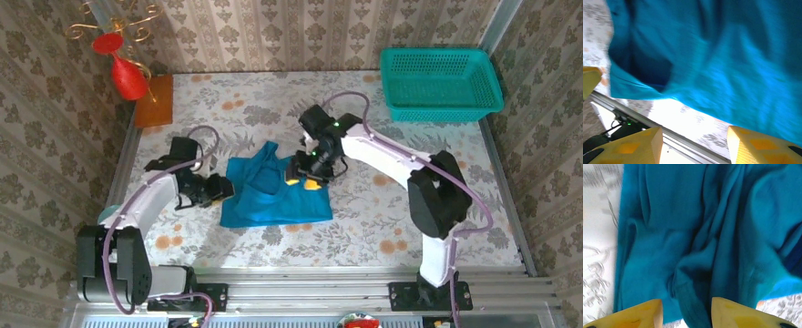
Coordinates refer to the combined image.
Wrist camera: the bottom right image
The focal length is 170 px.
Quick one: depth of the t-shirt at (717, 226)?
[A] 10.2 in [B] 1.3 in [C] 2.5 in [D] 5.1 in
Answer: [D]
Is the surface at (613, 279) less than 3 in from the camera?
[A] Yes [B] No
Answer: [B]
I need to know: is the surface at (632, 319) over 1 in from the camera?
[A] Yes [B] No
Answer: [A]
